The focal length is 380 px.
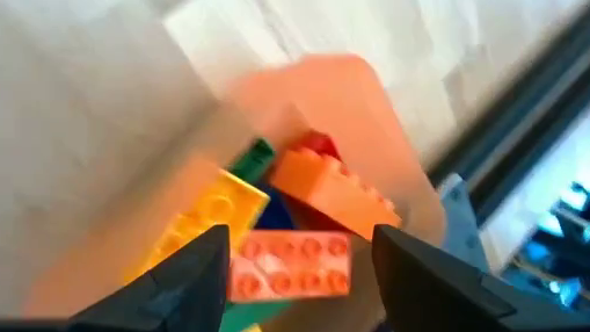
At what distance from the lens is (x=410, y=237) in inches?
3.77

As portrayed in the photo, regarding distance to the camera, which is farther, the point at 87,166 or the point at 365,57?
the point at 365,57

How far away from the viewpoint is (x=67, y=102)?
153 millimetres

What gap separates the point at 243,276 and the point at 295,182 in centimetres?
4.7

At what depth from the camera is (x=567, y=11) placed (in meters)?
0.330

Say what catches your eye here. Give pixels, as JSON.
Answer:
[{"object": "orange bin", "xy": [330, 132]}]

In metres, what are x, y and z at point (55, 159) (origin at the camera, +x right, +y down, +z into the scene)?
(-0.104, -0.003, 0.156)

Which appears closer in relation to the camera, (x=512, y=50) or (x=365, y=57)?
(x=365, y=57)

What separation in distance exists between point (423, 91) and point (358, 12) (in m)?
0.077

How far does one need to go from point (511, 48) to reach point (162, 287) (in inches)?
12.89

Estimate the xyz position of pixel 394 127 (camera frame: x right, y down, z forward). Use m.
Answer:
(0.042, -0.017, 0.165)

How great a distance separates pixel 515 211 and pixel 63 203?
0.378 meters

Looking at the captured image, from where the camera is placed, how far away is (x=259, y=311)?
19.0 cm

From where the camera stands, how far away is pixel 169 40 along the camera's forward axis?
169mm

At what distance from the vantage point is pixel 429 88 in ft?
0.877

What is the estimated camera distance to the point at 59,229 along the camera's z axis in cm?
16.3

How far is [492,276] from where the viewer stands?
2.87 inches

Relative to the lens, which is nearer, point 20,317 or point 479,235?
point 20,317
